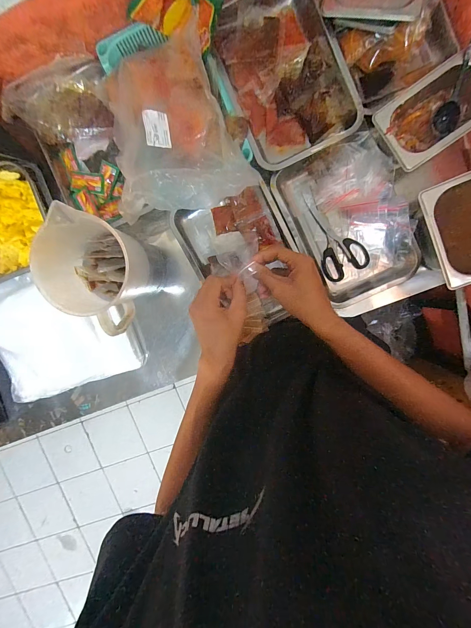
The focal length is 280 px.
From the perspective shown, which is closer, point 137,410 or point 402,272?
point 402,272

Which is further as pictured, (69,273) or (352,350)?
(69,273)

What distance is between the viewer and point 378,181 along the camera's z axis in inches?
20.31

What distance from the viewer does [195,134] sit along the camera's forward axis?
1.595 feet

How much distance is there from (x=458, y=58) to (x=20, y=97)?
2.387 ft

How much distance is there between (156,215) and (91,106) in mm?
243

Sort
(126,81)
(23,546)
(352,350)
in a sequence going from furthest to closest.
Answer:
1. (23,546)
2. (126,81)
3. (352,350)

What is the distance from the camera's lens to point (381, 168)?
0.507 meters

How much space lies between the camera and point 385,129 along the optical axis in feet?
1.467

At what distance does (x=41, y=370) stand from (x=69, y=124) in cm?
51.0

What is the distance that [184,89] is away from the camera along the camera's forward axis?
0.479m

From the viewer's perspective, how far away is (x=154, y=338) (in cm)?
63.8

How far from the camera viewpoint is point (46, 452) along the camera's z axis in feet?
4.890

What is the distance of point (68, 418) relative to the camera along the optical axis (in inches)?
26.80

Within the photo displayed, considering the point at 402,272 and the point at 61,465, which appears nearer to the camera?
the point at 402,272

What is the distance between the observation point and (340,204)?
0.551 m

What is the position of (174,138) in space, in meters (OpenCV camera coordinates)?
(-0.104, -0.300, 0.477)

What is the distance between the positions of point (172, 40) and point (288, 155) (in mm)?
278

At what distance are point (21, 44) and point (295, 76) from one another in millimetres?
460

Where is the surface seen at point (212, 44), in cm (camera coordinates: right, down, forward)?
(-3.9, -46.1, 47.7)

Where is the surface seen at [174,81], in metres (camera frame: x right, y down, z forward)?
(-0.105, -0.397, 0.476)

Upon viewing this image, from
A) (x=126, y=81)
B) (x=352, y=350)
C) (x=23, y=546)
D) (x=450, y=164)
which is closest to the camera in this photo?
(x=352, y=350)

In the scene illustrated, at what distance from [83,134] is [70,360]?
469mm
